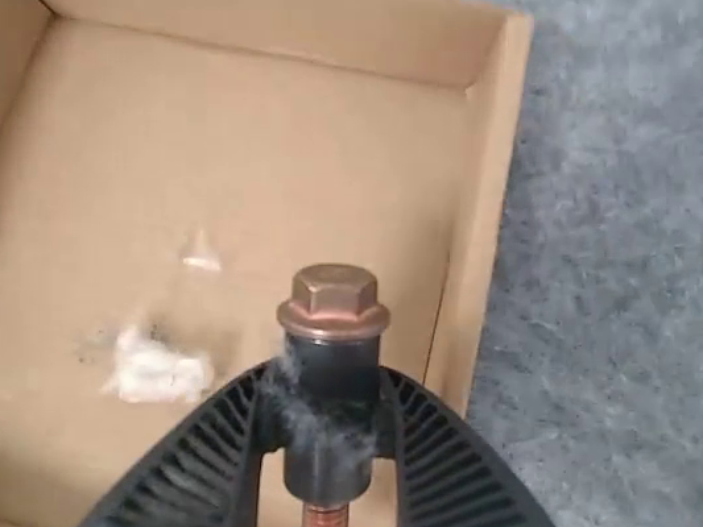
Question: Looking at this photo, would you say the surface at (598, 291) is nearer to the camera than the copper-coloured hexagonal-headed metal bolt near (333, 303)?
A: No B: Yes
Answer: A: No

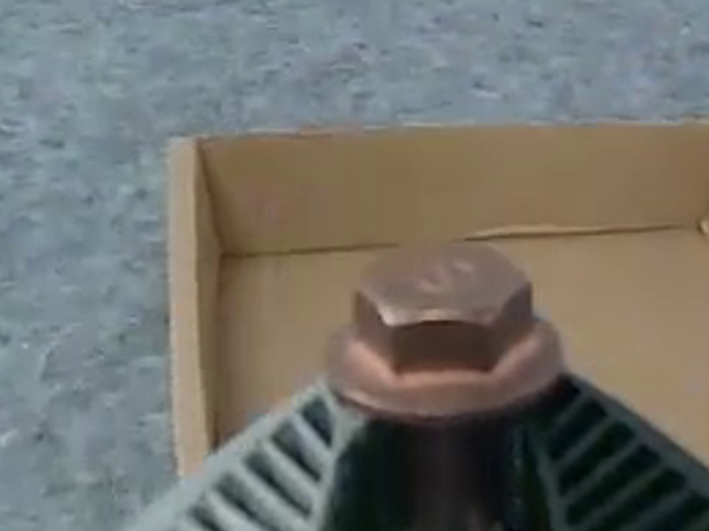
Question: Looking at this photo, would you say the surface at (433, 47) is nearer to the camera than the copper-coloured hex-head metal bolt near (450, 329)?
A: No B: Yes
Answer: A: No

